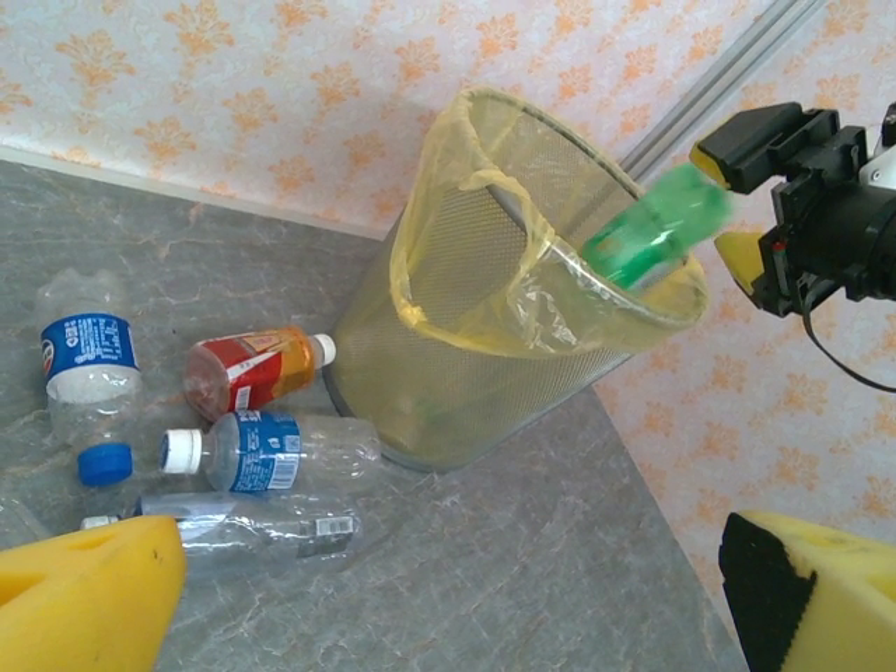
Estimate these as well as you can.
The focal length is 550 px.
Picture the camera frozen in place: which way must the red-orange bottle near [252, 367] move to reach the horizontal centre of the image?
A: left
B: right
B: right
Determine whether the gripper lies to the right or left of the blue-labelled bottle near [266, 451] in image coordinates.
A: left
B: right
B: right
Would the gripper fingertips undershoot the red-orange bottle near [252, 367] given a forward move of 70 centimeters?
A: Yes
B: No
B: No
